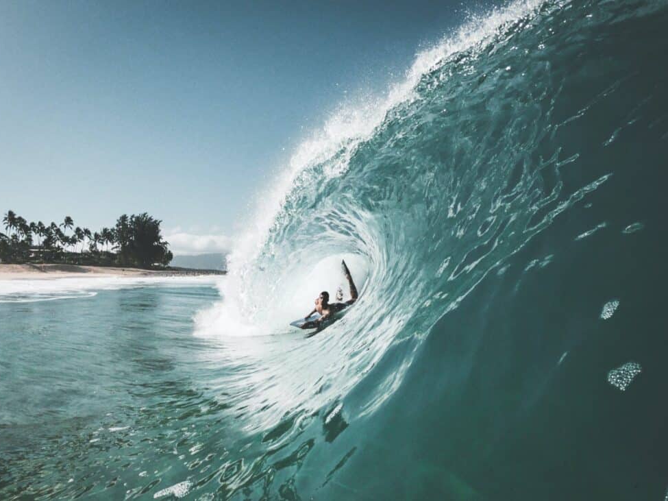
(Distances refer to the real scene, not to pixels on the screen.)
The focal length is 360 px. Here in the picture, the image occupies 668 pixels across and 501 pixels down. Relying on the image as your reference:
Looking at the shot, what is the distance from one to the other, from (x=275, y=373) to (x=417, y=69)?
5.79 metres

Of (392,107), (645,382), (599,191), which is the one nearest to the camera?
(645,382)

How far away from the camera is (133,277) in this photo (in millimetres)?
61333

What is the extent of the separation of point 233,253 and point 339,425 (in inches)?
418

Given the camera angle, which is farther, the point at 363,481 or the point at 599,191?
the point at 599,191

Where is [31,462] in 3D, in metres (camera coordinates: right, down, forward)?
(-2.60, 1.82, 3.10)

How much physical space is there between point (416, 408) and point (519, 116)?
13.3 feet

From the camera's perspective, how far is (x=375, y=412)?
9.31ft

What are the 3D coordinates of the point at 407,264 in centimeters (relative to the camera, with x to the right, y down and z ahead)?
(112, 21, 555)

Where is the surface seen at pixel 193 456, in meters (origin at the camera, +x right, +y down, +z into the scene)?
(-1.19, 1.75, 3.08)

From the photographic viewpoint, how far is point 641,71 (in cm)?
392

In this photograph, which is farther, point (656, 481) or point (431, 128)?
point (431, 128)

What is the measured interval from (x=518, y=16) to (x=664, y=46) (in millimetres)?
2141

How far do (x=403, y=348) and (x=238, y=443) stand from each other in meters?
1.73

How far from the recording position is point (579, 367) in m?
2.30

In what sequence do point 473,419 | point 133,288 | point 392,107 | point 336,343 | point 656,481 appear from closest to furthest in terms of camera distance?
point 656,481
point 473,419
point 336,343
point 392,107
point 133,288

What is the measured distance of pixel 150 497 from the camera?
2.59 m

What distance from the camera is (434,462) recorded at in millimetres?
2189

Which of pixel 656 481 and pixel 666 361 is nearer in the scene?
pixel 656 481

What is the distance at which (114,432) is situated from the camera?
367cm

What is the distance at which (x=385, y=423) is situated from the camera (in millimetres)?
2669

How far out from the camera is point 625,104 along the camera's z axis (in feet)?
12.4

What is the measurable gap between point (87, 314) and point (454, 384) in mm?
13769
